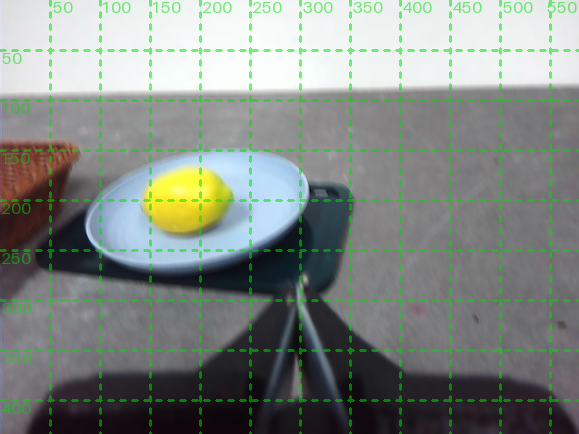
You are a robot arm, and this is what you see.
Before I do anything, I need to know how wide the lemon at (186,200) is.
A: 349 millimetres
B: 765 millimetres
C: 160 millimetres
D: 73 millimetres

D

